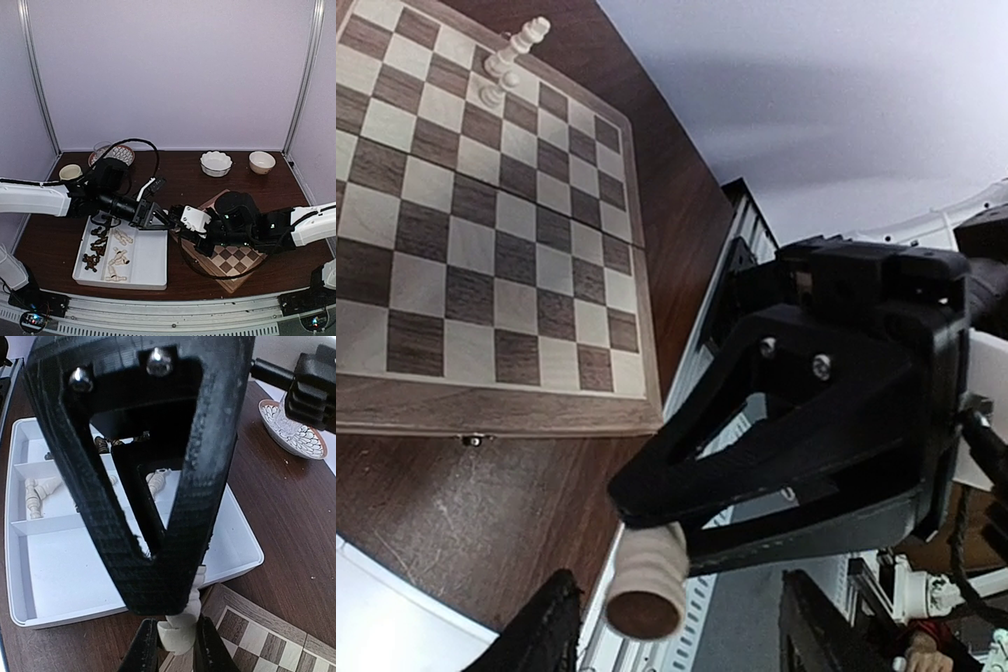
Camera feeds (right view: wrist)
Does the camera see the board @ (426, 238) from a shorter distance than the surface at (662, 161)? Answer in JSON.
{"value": true}
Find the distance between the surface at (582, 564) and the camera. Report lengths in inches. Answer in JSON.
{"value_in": 10.7}
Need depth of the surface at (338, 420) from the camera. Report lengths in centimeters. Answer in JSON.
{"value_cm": 16.0}
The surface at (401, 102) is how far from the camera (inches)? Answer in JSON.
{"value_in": 8.4}
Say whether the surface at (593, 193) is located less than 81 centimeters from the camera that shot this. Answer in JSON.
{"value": true}
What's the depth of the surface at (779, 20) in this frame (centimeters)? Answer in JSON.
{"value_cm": 49.0}
